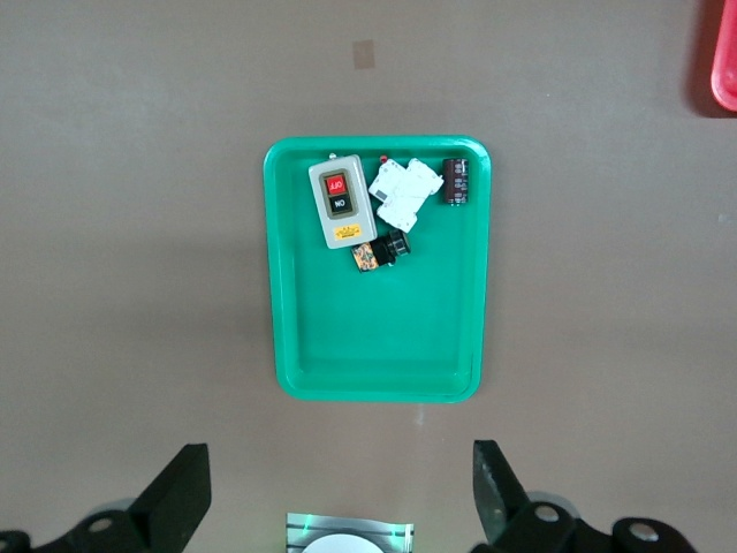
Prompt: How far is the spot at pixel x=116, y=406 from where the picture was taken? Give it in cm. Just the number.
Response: 64.2

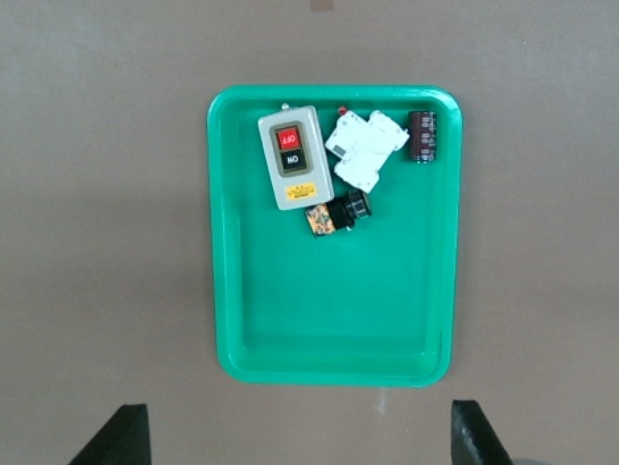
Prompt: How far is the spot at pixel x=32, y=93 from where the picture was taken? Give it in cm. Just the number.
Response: 57.3

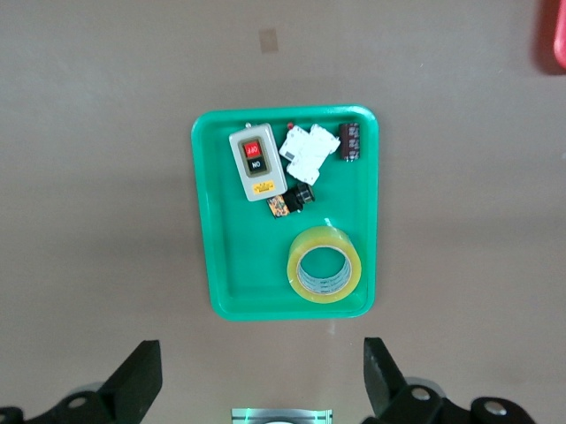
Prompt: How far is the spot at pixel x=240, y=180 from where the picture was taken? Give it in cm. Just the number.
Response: 52.4

